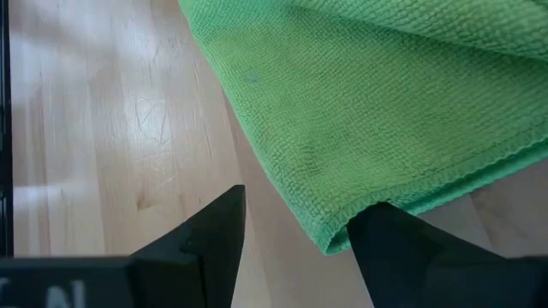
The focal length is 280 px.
**Question:** What is the distance between the camera and the spot at pixel (62, 220)? A rough figure will do. Use a full sentence.
**Answer:** As far as I can tell, the spot at pixel (62, 220) is 10 inches from the camera.

**Question:** As seen in the photo, which lies farther from the camera: the spot at pixel (382, 88) or the spot at pixel (381, 259)? Use a full sentence.
**Answer:** Comparing the spot at pixel (382, 88) with the spot at pixel (381, 259), the object at greater depth is the spot at pixel (382, 88).

**Question:** How far is the spot at pixel (305, 119) away from the spot at pixel (524, 239)? A rough figure will do. Use a full sentence.
**Answer:** A straight line from the spot at pixel (305, 119) to the spot at pixel (524, 239) would be 3 inches long.

**Question:** Do you think the spot at pixel (524, 239) or the spot at pixel (62, 132) is closer to the camera? Use a full sentence.
**Answer:** Comparing the spot at pixel (524, 239) and the spot at pixel (62, 132), the smaller distance from the camera belongs to the spot at pixel (524, 239).

**Question:** For this image, determine the depth of the spot at pixel (282, 103). A rough figure will do. Use a full sentence.
**Answer:** The spot at pixel (282, 103) has a depth from the camera of 5 inches.

**Question:** How far does the camera sit from the spot at pixel (305, 119)? A rough figure will do. Answer in a sentence.
**Answer:** The camera's distance to the spot at pixel (305, 119) comes out to 5 inches.

**Question:** Distance between the spot at pixel (381, 259) and the spot at pixel (62, 220) please
A rough figure will do. Use a full sentence.
**Answer:** The vector from the spot at pixel (381, 259) to the spot at pixel (62, 220) has a length of 11 inches.

